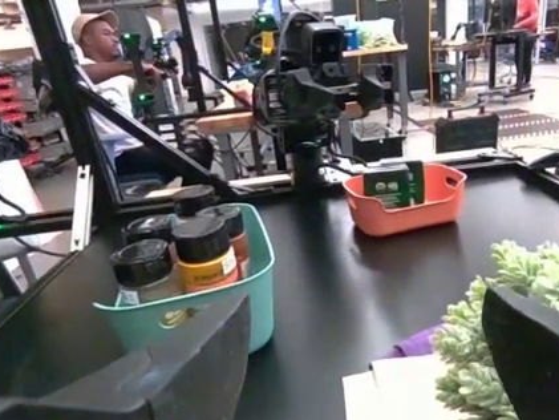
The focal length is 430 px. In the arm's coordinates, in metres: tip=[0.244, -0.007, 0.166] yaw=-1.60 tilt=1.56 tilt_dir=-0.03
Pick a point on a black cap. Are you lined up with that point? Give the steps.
Black cap: at (141, 261)
Spot straight below the gripper: below the image
Error right in the image ≈ -0.159 m
Error up in the image ≈ 0.211 m
Image right, in the arm's axes = (cos(yaw), sin(yaw)) = (cos(-1.60), sin(-1.60)) = (-0.029, -1.000)
Image up, in the arm's axes = (-sin(yaw), cos(yaw)) = (1.000, -0.029)
Move = error right · image right + error up · image up = -0.159 · (-0.029, -1.000) + 0.211 · (1.000, -0.029) = (0.216, 0.153) m
Goal = tip + move = (0.244, -0.007) + (0.216, 0.153) = (0.460, 0.146) m
Length of the move = √(0.216² + 0.153²) = 0.265 m
Lined up (within 0.02 m)? 0.265 ≥ 0.02, so no
